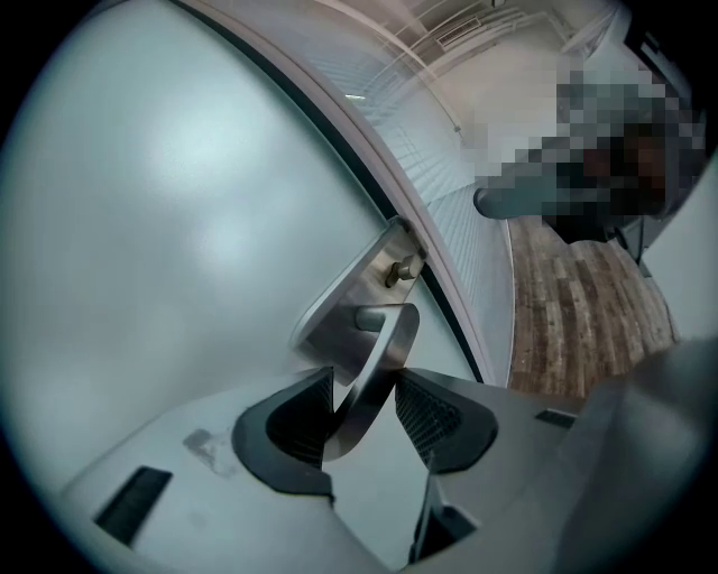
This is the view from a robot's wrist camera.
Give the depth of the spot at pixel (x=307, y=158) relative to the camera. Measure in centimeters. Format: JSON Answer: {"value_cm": 16.0}
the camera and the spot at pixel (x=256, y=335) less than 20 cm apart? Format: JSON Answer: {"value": true}
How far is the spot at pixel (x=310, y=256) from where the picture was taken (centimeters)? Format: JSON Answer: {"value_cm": 15.3}
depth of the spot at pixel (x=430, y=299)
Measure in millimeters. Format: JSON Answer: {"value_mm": 258}
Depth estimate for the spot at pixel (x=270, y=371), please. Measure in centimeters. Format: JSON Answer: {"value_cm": 11.8}
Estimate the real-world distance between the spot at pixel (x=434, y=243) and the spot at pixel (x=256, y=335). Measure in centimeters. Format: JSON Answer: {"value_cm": 23.9}
